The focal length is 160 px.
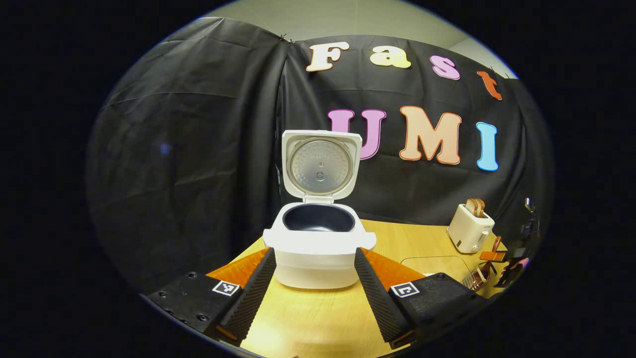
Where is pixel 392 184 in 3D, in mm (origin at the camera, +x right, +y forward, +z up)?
(350, 697, -7)

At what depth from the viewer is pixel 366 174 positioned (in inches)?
29.08

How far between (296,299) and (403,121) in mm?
820

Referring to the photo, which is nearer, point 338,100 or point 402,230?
point 402,230

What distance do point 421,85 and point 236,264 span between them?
0.911 meters

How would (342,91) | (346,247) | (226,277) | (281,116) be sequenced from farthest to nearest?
1. (281,116)
2. (342,91)
3. (346,247)
4. (226,277)

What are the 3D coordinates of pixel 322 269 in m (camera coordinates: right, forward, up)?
(0.006, 0.237, -0.170)

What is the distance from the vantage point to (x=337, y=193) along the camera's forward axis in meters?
0.482

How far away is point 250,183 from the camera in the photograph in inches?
28.42

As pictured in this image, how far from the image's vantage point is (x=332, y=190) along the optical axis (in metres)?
0.481

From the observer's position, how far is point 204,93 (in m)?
0.405

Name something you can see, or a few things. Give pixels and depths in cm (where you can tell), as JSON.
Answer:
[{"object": "rice cooker", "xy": [319, 246], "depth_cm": 24.2}, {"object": "white toaster", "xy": [469, 227]}, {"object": "wooden table", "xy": [308, 323]}, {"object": "wire chopstick holder", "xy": [476, 279]}, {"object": "dark inner pot", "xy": [319, 219], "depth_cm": 47.1}]

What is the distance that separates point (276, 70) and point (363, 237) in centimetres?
100.0

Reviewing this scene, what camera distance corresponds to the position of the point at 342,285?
27.3 cm

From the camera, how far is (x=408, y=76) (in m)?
0.510

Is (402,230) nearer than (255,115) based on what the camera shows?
Yes

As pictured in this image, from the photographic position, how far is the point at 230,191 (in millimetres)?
602

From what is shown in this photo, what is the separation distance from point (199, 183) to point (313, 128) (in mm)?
617
